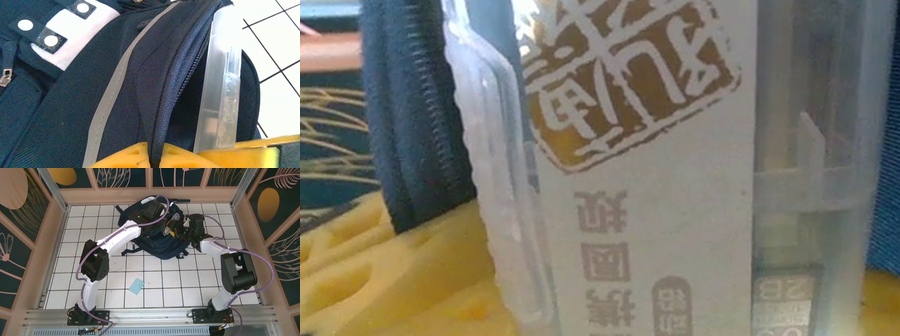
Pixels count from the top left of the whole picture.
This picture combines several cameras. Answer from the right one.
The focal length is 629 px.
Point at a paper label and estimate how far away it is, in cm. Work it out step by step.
Location: (627, 96)
Edge pixels: (538, 161), (752, 132)
Span in the image = √((752 - 538)² + (161 - 132)²) = 216 px
True span ≈ 2.3 cm
Distance from the camera = focal length × true span / span in the image = 629 × 2.3 / 216 = 6.7 cm
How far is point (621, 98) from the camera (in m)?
0.063
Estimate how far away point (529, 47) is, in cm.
6.3
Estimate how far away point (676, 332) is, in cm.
7.0
